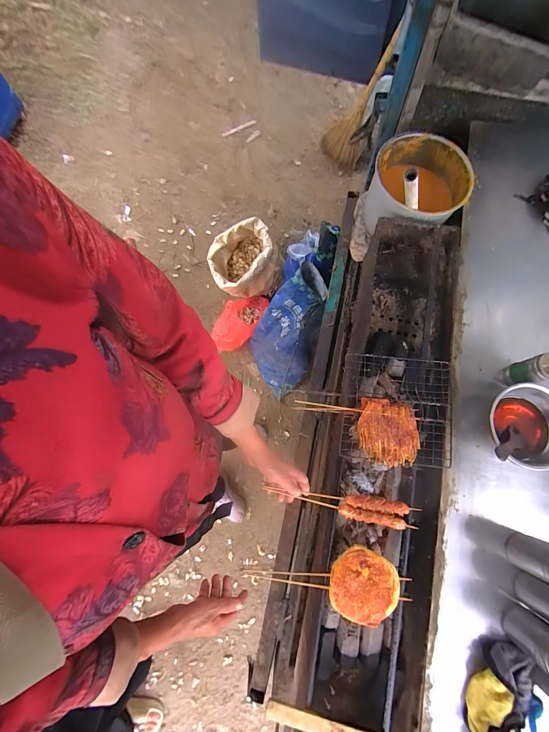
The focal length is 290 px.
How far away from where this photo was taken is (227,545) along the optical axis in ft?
3.85

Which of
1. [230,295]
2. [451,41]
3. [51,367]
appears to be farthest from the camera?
[230,295]

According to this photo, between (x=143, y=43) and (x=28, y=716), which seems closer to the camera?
(x=28, y=716)

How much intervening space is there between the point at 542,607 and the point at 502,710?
18.0 centimetres

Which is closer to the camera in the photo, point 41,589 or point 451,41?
point 41,589

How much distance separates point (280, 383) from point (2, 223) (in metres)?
1.17

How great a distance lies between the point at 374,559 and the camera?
1.525 feet

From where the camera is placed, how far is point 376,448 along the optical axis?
52.2 cm

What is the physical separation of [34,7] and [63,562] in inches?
102.35

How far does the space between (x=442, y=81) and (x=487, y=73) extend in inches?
3.30

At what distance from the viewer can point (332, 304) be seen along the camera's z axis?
93.1 centimetres

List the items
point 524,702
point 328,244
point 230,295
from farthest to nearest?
point 230,295
point 328,244
point 524,702

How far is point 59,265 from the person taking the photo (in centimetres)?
17.4

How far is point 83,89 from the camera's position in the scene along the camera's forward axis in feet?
5.36

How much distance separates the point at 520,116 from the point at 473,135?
0.10 meters

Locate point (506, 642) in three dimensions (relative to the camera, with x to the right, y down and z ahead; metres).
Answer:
(0.419, 0.500, 0.441)

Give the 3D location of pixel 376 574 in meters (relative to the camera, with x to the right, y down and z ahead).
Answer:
(0.179, 0.364, 0.450)

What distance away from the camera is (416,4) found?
60.0cm

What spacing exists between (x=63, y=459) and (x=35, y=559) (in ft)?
0.22

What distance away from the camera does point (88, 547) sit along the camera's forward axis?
8.05 inches

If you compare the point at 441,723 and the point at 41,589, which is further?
the point at 441,723

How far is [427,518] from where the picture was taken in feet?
1.63

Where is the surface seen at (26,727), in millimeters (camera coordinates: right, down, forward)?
(-240, 355, 260)
